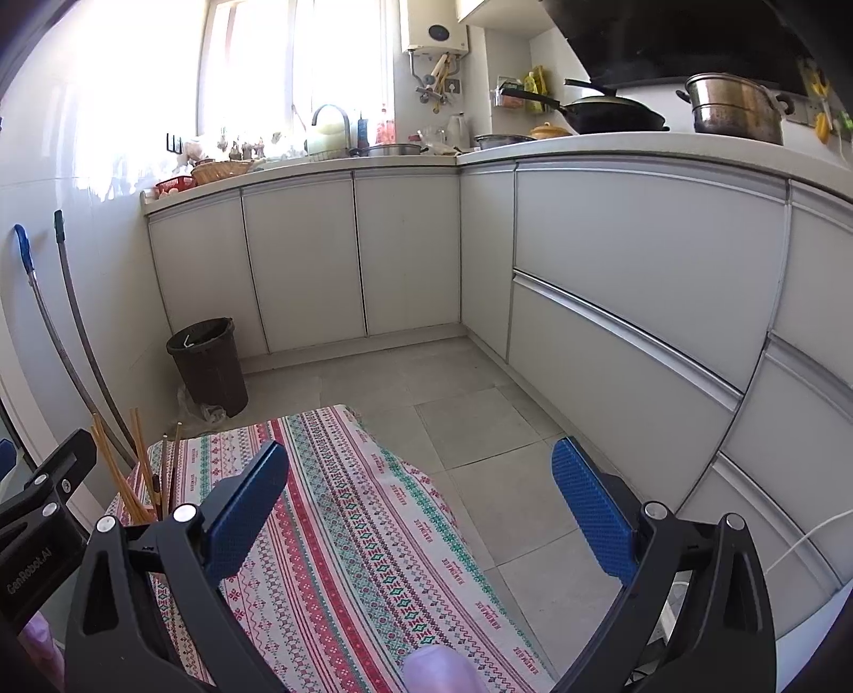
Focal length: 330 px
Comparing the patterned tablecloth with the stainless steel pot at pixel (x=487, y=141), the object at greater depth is the stainless steel pot.
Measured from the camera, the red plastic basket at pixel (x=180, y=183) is 87 cm away.
